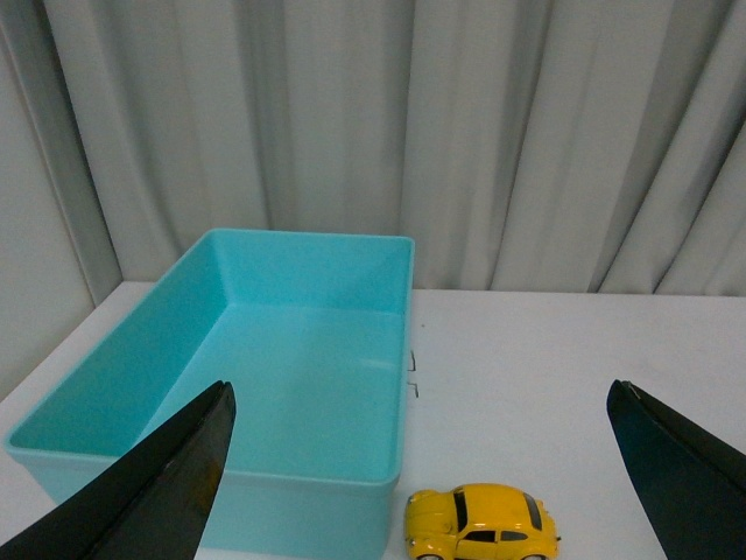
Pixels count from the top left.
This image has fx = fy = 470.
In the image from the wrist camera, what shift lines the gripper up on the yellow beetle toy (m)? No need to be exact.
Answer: 0.06 right, 0.21 down
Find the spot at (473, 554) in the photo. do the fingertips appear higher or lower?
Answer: Higher
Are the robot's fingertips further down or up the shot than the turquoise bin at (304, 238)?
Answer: Down
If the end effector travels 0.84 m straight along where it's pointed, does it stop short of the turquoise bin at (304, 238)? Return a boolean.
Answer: False
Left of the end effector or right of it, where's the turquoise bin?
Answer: left
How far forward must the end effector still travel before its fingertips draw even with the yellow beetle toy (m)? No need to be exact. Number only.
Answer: 0.11
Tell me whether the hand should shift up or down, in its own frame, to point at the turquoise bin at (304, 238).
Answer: down
